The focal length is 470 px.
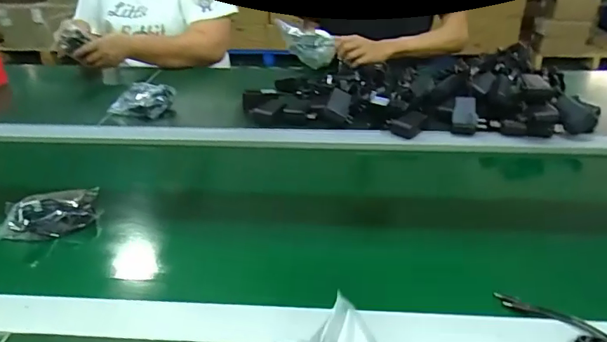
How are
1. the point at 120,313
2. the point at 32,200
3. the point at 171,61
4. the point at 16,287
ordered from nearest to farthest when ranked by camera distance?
the point at 120,313 < the point at 32,200 < the point at 171,61 < the point at 16,287

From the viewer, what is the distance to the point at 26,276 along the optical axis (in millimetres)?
1979

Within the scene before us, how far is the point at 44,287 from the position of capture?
2.073 meters

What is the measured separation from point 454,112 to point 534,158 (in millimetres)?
163

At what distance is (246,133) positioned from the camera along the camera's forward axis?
89.6 centimetres

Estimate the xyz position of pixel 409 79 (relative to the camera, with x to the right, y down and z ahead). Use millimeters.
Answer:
(245, -211, 1075)

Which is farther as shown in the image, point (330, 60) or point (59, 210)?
point (330, 60)

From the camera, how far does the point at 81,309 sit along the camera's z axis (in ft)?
1.836

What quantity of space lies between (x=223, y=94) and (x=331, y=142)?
21.94 inches

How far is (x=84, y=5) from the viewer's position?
140.8 cm

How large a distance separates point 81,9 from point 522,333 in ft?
4.742

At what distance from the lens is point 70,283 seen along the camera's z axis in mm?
2168

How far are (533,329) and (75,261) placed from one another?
2138 mm

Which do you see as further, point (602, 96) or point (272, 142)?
point (602, 96)

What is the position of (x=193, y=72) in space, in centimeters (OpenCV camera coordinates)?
(-30.8, -27.5, 130.9)

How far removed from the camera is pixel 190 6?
1.314 meters

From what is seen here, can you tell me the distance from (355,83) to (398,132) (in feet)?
0.513

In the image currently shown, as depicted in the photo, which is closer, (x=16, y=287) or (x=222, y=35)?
(x=222, y=35)

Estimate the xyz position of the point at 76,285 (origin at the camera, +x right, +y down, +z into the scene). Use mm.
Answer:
(-1066, 538, 2195)

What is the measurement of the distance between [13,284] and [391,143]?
1.840m

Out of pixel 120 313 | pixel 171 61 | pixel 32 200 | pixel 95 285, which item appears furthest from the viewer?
pixel 95 285

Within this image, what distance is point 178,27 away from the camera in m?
1.329

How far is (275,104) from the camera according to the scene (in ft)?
3.194
